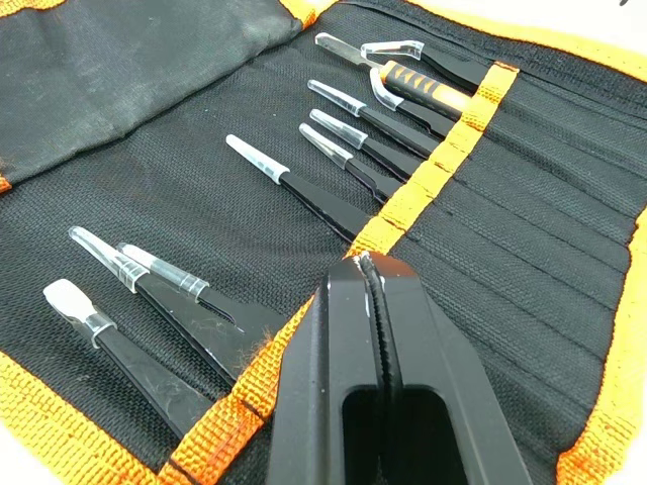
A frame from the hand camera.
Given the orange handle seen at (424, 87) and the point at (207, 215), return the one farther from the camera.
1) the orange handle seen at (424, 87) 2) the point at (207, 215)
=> 1
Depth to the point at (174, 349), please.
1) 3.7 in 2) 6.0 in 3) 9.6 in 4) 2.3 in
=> 1
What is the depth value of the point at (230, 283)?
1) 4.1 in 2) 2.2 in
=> 1
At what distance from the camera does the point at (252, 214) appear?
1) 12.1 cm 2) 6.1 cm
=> 1
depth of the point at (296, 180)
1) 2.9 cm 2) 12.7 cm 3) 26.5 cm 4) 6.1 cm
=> 2
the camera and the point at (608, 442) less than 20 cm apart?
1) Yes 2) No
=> 1
